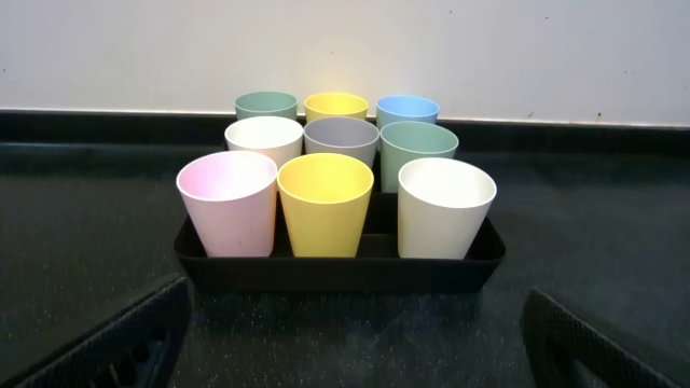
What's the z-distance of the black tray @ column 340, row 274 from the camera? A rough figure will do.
27 cm
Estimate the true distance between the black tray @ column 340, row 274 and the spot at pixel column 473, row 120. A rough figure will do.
33 cm
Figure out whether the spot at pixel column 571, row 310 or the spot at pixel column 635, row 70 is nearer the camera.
The spot at pixel column 571, row 310
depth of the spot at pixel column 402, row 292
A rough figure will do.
29 cm
